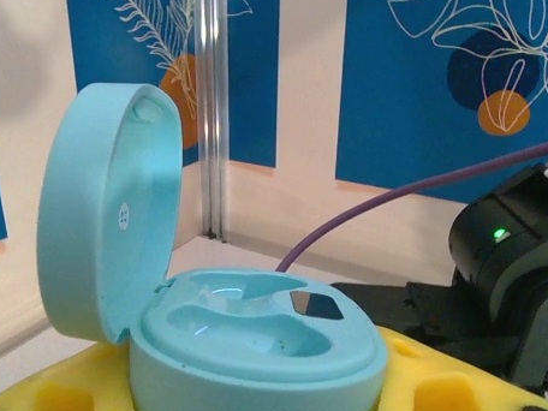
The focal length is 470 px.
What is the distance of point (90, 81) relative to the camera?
61.3cm

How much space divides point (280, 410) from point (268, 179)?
794 mm

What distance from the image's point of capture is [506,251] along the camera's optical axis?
8.69 inches

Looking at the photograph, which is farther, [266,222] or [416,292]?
[266,222]

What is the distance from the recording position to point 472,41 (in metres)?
0.62

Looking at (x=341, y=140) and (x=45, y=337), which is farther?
(x=341, y=140)

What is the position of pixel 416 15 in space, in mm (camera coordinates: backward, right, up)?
(-643, 195, 262)

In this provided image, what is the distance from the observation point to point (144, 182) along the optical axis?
93mm

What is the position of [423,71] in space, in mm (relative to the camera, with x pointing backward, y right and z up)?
(-662, 210, 188)

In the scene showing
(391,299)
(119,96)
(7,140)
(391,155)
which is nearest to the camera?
(119,96)

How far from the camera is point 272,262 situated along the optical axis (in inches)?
30.63

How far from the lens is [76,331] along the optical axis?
0.07 meters

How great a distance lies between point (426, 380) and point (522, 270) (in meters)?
0.17

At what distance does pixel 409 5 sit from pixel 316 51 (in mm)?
151

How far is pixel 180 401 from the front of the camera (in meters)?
0.06

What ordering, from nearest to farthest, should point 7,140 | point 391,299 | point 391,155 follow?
1. point 391,299
2. point 7,140
3. point 391,155

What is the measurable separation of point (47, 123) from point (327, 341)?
588 mm

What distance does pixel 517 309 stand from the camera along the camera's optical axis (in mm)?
217

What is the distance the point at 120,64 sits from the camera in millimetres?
653

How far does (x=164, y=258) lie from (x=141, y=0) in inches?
26.05

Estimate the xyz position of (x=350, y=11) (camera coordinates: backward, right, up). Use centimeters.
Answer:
(-68.4, 11.2, 28.5)

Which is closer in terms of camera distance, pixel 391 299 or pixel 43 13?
pixel 391 299

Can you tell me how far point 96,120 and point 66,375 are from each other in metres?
0.04
